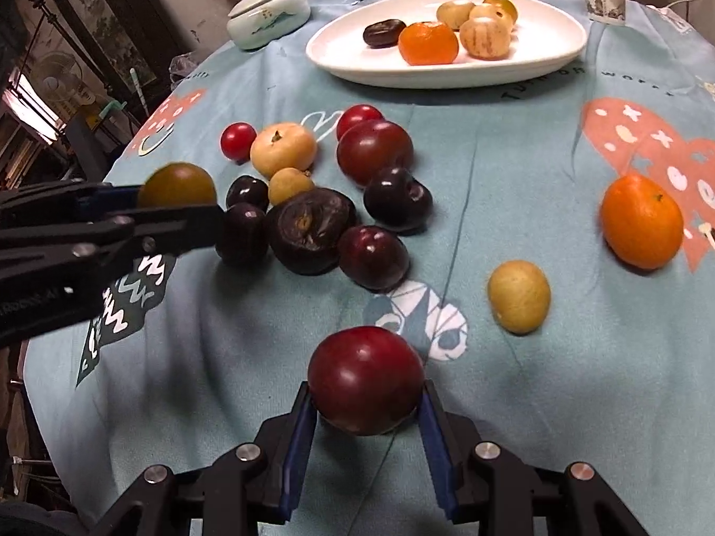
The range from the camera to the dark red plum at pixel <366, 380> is 0.097 m.
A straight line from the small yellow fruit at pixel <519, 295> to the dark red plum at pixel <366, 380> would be 0.062 m long.
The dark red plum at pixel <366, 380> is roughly 0.039 m across.
